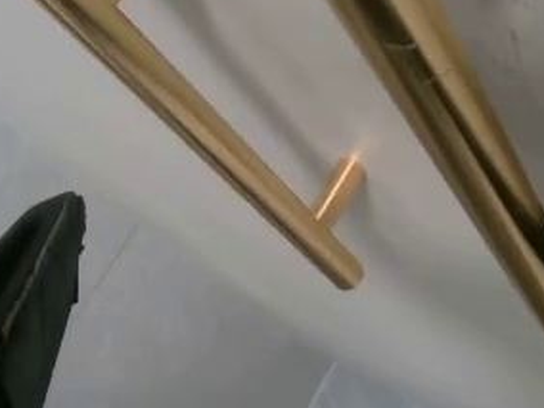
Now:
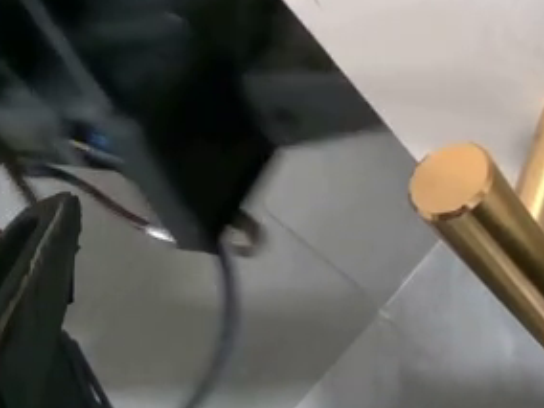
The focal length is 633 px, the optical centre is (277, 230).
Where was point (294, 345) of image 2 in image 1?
out of view
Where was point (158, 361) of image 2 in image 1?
out of view
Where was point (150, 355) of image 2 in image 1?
out of view
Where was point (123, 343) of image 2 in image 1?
out of view
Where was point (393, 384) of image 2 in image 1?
out of view
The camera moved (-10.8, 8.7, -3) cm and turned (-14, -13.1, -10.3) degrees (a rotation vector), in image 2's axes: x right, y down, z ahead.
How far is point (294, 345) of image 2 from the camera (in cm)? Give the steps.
Same point in image 1: out of view, so can't triangulate
Depth by eye ≈ 85.1 cm
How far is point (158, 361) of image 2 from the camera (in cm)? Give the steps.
Same point in image 1: out of view, so can't triangulate
Depth by eye ≈ 77.6 cm
